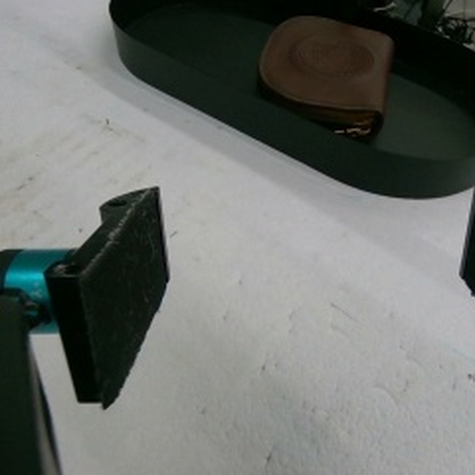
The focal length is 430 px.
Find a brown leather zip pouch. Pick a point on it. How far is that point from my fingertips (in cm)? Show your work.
Where the fingertips would meet: pixel (314, 262), depth ≈ 11.2 cm
Brown leather zip pouch: pixel (325, 56), depth ≈ 27.8 cm
Ahead = object depth - fingertip depth = 27.8 - 11.2 = 16.6 cm
Right of the fingertips ≈ 2.0 cm
Down from the fingertips ≈ -12.3 cm
Distance = sqrt(ahead^2 + right^2 + down^2) = sqrt(16.6^2 + 2.0^2 + (-12.3)^2) = 20.8 cm
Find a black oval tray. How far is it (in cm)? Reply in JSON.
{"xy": [189, 42], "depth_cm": 33.3}
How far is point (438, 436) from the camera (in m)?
0.160
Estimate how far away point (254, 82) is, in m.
0.305
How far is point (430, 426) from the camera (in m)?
0.162
